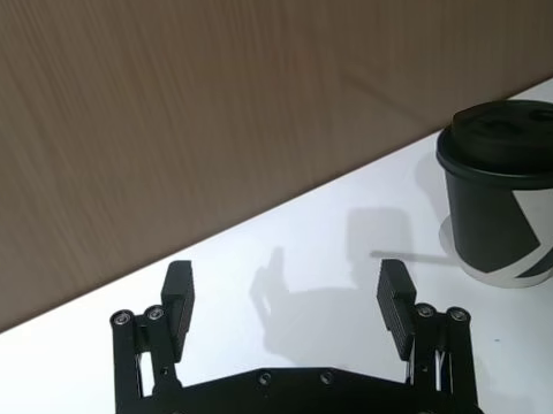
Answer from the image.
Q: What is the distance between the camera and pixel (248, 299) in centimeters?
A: 34.1 centimetres or so.
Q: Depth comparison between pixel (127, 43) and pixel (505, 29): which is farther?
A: Pixel (505, 29).
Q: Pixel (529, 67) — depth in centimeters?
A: 53.4 centimetres from the camera.
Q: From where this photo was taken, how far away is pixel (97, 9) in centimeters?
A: I'd say 29.9 centimetres.
